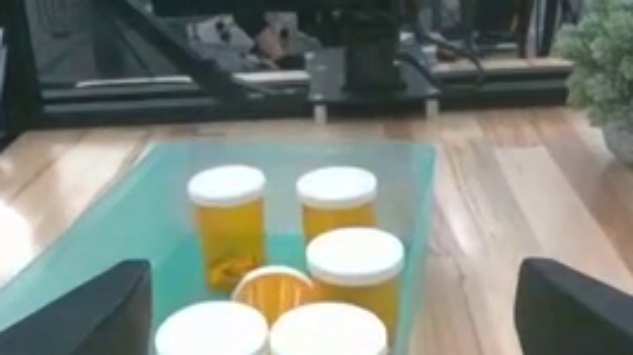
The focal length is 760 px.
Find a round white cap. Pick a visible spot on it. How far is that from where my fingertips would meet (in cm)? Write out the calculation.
Where the fingertips would meet: at (337, 286), depth: about 10.9 cm
Round white cap: at (358, 255), depth: about 35.0 cm
Ahead = object depth - fingertip depth = 35.0 - 10.9 = 24.1 cm
Right of the fingertips: about 3.3 cm
Down from the fingertips: about 2.7 cm
Total distance = sqrt(ahead^2 + right^2 + down^2) = sqrt(24.1^2 + 3.3^2 + 2.7^2) = 24.5 cm
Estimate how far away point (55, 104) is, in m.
0.809
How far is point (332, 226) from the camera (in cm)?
41.4
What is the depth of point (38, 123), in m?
0.793
